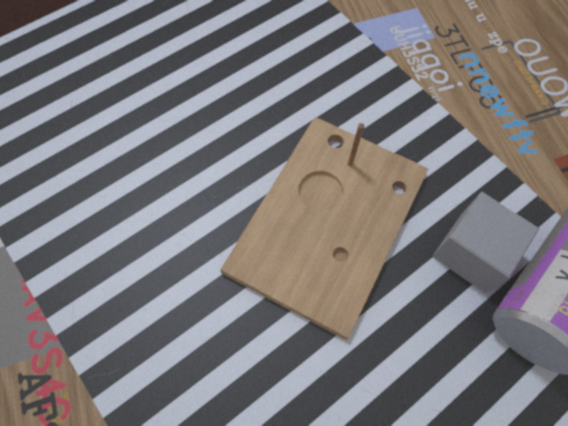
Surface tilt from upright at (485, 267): 1 deg
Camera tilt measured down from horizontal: 66 deg
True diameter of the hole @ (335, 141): 15 mm
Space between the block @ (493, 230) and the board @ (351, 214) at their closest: 33 mm
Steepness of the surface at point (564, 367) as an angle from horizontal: 90 deg
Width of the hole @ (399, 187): 13 mm
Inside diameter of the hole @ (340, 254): 13 mm
